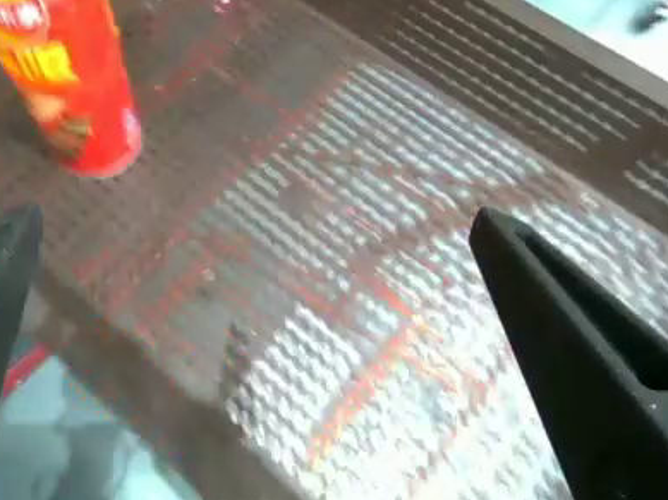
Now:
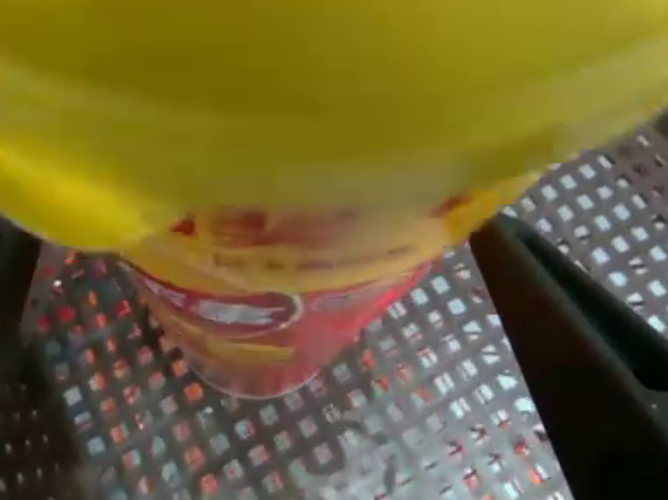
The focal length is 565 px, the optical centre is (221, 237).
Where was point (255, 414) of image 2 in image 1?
[123, 186]
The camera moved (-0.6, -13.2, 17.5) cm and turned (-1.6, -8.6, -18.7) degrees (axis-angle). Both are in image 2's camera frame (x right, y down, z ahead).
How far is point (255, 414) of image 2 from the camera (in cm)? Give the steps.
Same point in image 1: (123, 186)
Lens distortion: small
With the camera's turn undone = (123, 186) rotated by (1.6, 8.6, 18.7) degrees = (231, 156)
Shift in y = 156 - 414 = -258 px
Pixels from centre = 156 - 237 = -81 px
Depth = (focal length * move down - pixels from centre * move ahead) / shift = (565 * (-13.2) - (-81) * 17.5) / (-258) = (-7458 - (-1417.5)) / (-258) = -6040.5 / (-258) = 23.4 cm
